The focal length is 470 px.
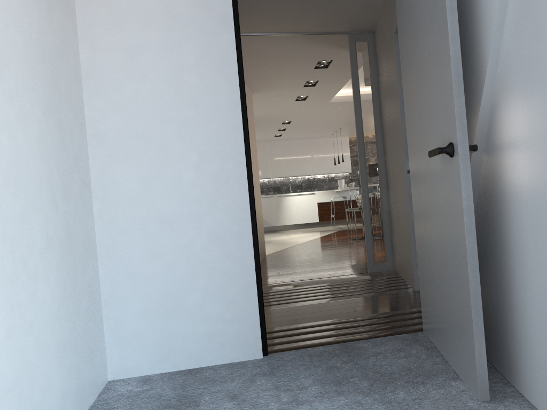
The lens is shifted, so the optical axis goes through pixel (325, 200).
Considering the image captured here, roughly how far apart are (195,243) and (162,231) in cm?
17

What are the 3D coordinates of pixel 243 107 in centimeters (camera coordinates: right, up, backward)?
(-44, 50, -250)

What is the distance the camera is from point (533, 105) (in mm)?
1513

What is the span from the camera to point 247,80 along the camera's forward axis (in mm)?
6440

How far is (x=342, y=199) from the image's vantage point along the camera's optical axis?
1313 centimetres

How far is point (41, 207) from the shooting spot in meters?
1.71

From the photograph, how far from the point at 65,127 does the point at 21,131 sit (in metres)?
0.45

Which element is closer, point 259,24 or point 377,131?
point 259,24

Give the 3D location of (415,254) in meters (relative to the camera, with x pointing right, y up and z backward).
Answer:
(0.74, -0.44, -3.83)

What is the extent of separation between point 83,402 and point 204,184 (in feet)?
3.63

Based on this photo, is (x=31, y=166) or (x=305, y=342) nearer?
(x=31, y=166)

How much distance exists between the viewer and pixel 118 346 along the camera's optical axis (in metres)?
2.35

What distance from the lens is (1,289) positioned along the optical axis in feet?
4.50

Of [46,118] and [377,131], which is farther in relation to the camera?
[377,131]

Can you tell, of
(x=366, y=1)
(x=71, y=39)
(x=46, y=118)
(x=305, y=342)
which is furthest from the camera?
(x=366, y=1)

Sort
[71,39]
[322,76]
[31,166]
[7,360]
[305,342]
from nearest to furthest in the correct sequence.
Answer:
1. [7,360]
2. [31,166]
3. [71,39]
4. [305,342]
5. [322,76]

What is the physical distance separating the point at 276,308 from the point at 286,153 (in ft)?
32.3

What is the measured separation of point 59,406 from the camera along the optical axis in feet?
5.61

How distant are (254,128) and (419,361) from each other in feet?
17.8

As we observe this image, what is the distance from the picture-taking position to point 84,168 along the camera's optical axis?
2.25 meters

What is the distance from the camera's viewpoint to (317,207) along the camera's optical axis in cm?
1299

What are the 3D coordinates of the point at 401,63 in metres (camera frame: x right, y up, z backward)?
(0.43, 0.78, -2.67)

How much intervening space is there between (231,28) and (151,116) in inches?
24.5
